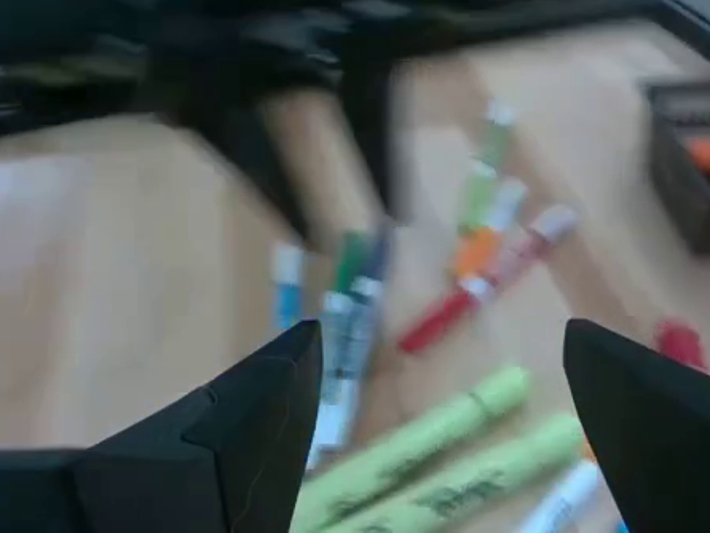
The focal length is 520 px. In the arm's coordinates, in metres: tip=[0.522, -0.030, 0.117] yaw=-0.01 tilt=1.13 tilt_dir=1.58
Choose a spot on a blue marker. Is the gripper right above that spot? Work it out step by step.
Blue marker: pixel (287, 262)
Spot straight below the gripper: (431, 511)
Gap right in the image ≈ -0.075 m
Gap up in the image ≈ 0.135 m
Image right, in the arm's axes = (cos(yaw), sin(yaw)) = (cos(-0.01), sin(-0.01)) = (1.000, -0.010)
Image up, in the arm's axes = (-sin(yaw), cos(yaw)) = (0.010, 1.000)
Move = gap right × image right + gap up × image up = -0.075 × (1.000, -0.010) + 0.135 × (0.010, 1.000) = (-0.074, 0.136) m
New position = tip + move = (0.522, -0.030) + (-0.074, 0.136) = (0.448, 0.106) m
Length of the move = √((-0.074)² + 0.136²) = 0.155 m
Lined up (within 0.02 m)? 0.155 ≥ 0.02, so no
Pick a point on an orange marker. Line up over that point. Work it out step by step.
Orange marker: pixel (479, 248)
Spot straight below the gripper: (431, 511)
Gap right in the image ≈ 0.033 m
Gap up in the image ≈ 0.139 m
Image right, in the arm's axes = (cos(yaw), sin(yaw)) = (cos(-0.01), sin(-0.01)) = (1.000, -0.010)
Image up, in the arm's axes = (-sin(yaw), cos(yaw)) = (0.010, 1.000)
Move = gap right × image right + gap up × image up = 0.033 × (1.000, -0.010) + 0.139 × (0.010, 1.000) = (0.034, 0.139) m
New position = tip + move = (0.522, -0.030) + (0.034, 0.139) = (0.556, 0.109) m
Length of the move = √(0.034² + 0.139²) = 0.143 m
Already lined up (within 0.02 m)? 0.143 ≥ 0.02, so no
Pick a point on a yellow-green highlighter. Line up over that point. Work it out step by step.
Yellow-green highlighter: pixel (348, 485)
Spot straight below the gripper: (431, 511)
Gap right in the image ≈ -0.032 m
Gap up in the image ≈ 0.011 m
Image right, in the arm's axes = (cos(yaw), sin(yaw)) = (cos(-0.01), sin(-0.01)) = (1.000, -0.010)
Image up, in the arm's axes = (-sin(yaw), cos(yaw)) = (0.010, 1.000)
Move = gap right × image right + gap up × image up = -0.032 × (1.000, -0.010) + 0.011 × (0.010, 1.000) = (-0.032, 0.011) m
New position = tip + move = (0.522, -0.030) + (-0.032, 0.011) = (0.490, -0.019) m
Length of the move = √((-0.032)² + 0.011²) = 0.034 m
Already lined up (within 0.02 m)? 0.034 ≥ 0.02, so no
